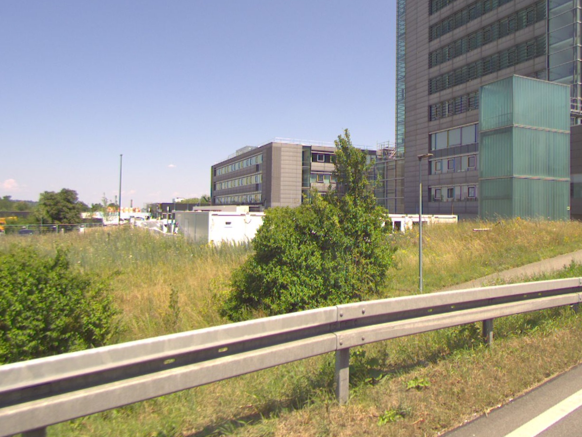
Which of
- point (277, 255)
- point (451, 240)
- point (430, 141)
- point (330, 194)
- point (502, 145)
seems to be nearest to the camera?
point (277, 255)

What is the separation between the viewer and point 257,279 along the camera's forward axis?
50.1 ft

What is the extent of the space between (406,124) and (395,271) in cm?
5049

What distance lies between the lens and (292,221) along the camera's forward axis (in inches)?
631

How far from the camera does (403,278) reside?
64.5 feet

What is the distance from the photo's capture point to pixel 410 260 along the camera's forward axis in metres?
22.6

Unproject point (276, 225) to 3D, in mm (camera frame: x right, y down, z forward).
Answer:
(-449, 219, 15700)

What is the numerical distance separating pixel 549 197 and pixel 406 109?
37.2 metres

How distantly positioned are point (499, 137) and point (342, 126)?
826 inches

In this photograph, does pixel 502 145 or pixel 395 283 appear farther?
pixel 502 145

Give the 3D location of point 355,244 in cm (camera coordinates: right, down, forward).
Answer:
(228, 87, 1655)

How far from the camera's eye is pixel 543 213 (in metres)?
31.4

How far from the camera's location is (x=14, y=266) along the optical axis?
11424mm

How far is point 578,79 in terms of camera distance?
4176 cm

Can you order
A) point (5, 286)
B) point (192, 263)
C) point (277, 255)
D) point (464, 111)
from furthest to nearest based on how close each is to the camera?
point (464, 111) > point (192, 263) > point (277, 255) > point (5, 286)

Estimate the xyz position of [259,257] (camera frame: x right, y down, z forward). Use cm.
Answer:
(-98, 120, 1540)

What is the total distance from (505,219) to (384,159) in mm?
43846

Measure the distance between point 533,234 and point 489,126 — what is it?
9.97 m

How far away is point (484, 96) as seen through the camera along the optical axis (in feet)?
112

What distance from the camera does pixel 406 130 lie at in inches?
2627

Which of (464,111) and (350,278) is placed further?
(464,111)

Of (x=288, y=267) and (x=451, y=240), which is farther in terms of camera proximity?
(x=451, y=240)

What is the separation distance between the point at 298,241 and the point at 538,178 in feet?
79.1
